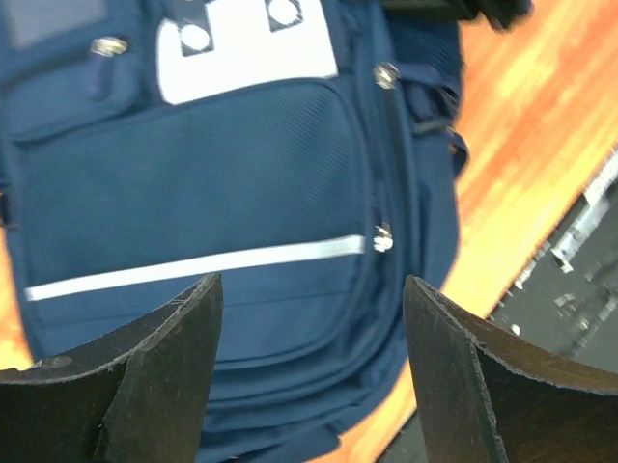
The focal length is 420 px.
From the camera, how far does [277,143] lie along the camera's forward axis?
0.242 meters

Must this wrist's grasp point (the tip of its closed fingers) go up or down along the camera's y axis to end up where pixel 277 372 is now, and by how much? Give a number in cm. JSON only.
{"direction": "down", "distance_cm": 6.5}

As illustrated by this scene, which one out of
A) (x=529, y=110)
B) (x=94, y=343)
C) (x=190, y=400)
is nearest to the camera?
(x=94, y=343)

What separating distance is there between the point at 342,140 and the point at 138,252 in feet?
0.468

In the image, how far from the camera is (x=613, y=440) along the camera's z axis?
0.159ft

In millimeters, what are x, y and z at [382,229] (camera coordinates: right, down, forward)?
(42, -1, 240)

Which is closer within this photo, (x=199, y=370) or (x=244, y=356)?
(x=199, y=370)

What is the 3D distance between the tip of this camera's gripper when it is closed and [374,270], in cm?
10.1

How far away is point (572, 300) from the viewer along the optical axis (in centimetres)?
30.8

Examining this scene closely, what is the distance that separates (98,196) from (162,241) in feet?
0.180

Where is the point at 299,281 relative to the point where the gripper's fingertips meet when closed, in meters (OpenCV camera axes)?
(-0.007, 0.010, 0.095)

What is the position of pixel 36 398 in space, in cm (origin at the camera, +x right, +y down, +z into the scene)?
(-3.2, 2.0, 4.9)

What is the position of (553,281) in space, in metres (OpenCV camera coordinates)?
(0.187, 0.038, 0.313)

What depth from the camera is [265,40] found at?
248 millimetres

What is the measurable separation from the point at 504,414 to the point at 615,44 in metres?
0.399

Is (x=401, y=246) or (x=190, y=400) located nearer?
(x=190, y=400)

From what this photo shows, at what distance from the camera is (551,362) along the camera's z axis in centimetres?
7.8

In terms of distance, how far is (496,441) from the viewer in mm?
72

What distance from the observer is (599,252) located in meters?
0.312

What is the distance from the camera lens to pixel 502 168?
33.6cm

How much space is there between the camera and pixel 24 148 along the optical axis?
0.289 metres

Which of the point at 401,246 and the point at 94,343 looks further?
the point at 401,246

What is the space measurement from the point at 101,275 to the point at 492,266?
0.282m

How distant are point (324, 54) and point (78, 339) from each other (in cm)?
23.4

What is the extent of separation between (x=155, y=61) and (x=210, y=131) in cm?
6.5

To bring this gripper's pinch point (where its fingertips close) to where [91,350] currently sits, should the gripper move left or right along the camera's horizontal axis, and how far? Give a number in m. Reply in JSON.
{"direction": "left", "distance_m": 0.044}

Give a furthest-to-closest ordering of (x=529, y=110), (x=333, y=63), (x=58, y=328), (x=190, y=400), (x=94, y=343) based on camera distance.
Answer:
1. (x=529, y=110)
2. (x=58, y=328)
3. (x=333, y=63)
4. (x=190, y=400)
5. (x=94, y=343)
